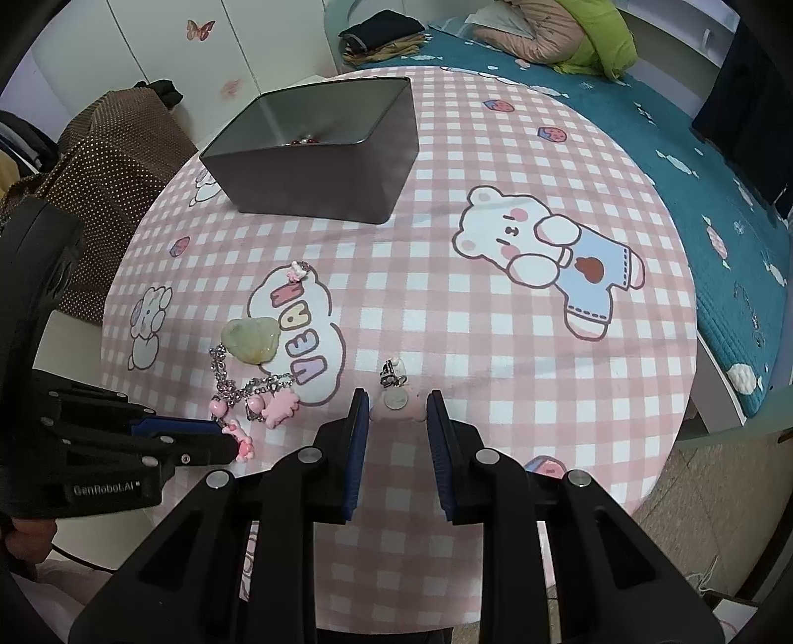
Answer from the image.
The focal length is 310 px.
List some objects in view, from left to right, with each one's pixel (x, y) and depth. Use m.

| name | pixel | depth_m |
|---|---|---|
| silver charm bracelet | [228, 391] | 0.168 |
| pale green stone | [251, 341] | 0.168 |
| gray metal box | [343, 149] | 0.142 |

